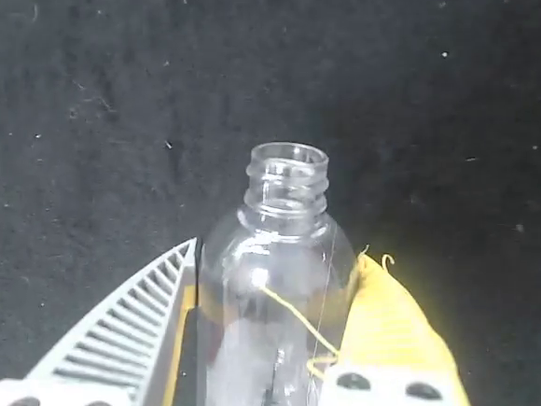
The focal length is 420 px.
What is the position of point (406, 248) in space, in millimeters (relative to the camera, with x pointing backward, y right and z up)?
(-135, 42, -14)

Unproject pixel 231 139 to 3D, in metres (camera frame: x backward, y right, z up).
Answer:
(-0.131, -0.012, 0.020)

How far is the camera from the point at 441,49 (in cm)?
11.5

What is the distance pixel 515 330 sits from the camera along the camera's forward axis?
0.138 m

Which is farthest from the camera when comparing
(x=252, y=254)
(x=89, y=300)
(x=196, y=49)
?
(x=89, y=300)

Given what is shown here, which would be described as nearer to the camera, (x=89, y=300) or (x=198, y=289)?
(x=198, y=289)

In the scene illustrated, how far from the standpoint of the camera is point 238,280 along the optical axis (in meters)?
0.100

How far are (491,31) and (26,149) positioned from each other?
146mm

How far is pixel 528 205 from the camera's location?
0.125m

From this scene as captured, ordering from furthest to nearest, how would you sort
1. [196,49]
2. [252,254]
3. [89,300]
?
[89,300] → [196,49] → [252,254]

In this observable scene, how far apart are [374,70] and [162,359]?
9.2cm

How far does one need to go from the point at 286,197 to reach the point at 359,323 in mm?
33

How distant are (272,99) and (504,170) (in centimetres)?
6.9

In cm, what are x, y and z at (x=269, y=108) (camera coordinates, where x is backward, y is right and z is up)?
(-12.6, 0.0, 2.8)

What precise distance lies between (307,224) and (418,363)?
0.037 metres

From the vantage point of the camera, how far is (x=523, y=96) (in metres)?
0.116

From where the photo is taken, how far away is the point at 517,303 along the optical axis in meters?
0.135

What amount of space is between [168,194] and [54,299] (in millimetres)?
66

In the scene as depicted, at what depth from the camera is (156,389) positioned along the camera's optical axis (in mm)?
83

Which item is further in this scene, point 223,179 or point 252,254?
point 223,179

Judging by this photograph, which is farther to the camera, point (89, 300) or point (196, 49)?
point (89, 300)

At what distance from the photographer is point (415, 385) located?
0.077 metres

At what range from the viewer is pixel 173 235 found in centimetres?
14.4
